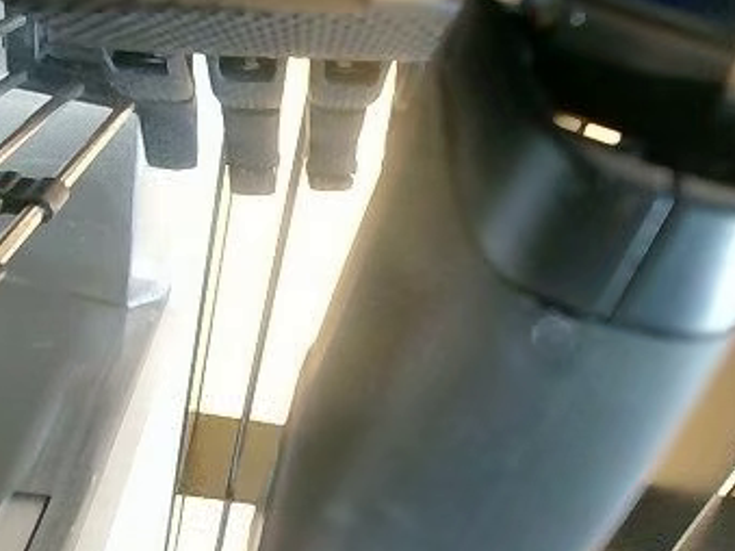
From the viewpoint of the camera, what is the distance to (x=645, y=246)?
0.159 feet

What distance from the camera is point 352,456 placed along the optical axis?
0.065 m

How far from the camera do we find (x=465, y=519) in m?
0.063

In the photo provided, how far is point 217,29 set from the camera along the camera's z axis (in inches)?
3.20

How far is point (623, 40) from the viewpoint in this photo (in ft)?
0.168

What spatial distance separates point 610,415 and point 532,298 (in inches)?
0.50

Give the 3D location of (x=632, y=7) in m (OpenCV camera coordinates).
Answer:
(0.020, -0.020, 0.050)

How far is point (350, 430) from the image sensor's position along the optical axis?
64 mm

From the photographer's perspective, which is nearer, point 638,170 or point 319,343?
point 638,170

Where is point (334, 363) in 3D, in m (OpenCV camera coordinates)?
(-0.003, 0.009, 0.065)

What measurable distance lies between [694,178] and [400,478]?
0.036 m

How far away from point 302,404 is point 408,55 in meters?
0.046

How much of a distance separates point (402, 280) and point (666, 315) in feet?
0.068

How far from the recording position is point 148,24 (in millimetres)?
80

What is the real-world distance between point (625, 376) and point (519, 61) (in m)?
0.026

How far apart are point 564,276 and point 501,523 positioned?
1.01 inches

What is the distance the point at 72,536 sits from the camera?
31.4 centimetres

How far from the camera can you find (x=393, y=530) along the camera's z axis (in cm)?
6.5

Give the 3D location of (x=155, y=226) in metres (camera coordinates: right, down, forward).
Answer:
(-0.155, -0.036, 0.471)
